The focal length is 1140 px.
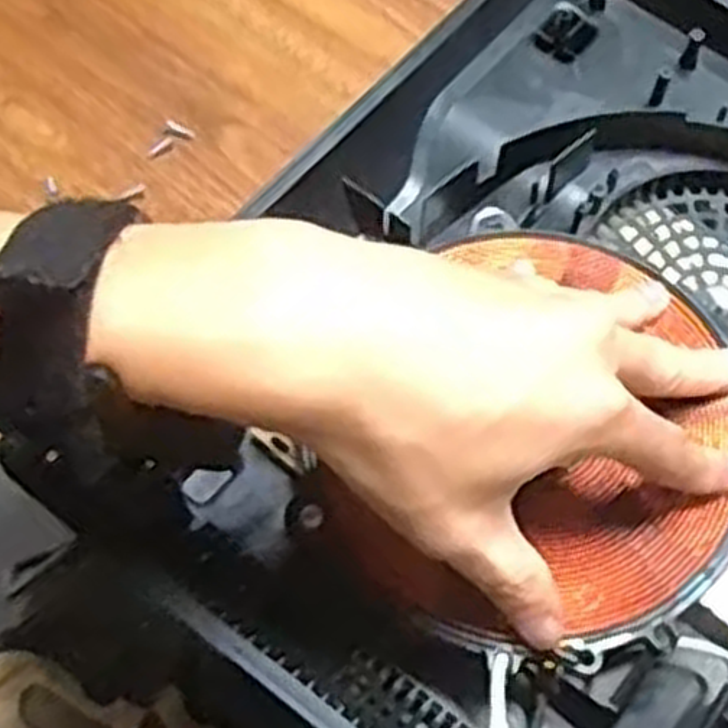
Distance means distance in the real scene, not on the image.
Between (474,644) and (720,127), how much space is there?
0.238m

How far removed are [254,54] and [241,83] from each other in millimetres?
18

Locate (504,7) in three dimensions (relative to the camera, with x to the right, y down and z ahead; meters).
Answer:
(0.061, -0.154, 0.481)

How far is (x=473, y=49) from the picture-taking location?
1.566 ft

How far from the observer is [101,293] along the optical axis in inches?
11.04

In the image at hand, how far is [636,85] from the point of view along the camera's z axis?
1.589 feet

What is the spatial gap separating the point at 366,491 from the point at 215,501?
12.9cm

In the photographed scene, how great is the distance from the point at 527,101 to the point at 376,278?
21.4 cm

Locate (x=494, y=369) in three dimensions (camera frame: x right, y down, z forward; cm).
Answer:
(3.5, 0.1, 30.1)

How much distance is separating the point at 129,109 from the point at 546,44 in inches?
7.36

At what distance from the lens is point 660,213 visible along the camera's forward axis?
1.545ft

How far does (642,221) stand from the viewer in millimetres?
469

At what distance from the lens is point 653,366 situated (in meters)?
0.351

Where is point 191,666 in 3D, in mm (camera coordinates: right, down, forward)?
(-83, 148, 579)

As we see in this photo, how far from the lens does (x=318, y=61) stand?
531mm

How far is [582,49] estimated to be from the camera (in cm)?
49.1

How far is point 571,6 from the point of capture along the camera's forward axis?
49.6cm

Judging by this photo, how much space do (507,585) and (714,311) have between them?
17.2 cm
